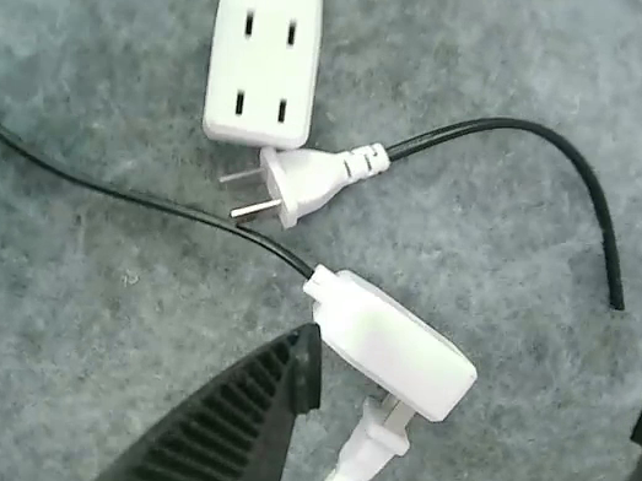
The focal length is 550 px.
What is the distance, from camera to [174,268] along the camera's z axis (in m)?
0.179

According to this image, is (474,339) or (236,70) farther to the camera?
(474,339)

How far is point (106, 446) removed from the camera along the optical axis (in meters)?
0.180

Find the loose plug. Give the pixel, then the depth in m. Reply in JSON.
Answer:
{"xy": [301, 185], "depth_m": 0.168}

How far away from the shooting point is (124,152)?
17.6 cm

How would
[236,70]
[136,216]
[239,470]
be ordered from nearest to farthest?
[239,470] → [236,70] → [136,216]

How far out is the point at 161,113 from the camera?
0.579ft

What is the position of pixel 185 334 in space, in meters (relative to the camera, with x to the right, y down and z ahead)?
(-0.043, 0.030, 0.180)

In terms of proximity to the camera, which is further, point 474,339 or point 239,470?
point 474,339

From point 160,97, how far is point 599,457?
19.7 centimetres

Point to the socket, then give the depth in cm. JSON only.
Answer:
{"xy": [264, 50], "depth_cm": 15.8}

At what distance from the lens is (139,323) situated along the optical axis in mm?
179

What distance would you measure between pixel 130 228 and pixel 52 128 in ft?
0.122

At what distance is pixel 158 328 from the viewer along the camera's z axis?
179 millimetres

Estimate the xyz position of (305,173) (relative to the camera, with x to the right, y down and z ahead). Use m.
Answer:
(-0.005, -0.020, 0.169)

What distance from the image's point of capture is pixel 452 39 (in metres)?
0.184

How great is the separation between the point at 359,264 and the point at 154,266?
6.5 centimetres

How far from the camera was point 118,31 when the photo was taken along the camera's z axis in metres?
0.174

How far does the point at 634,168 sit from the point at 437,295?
8.4 centimetres
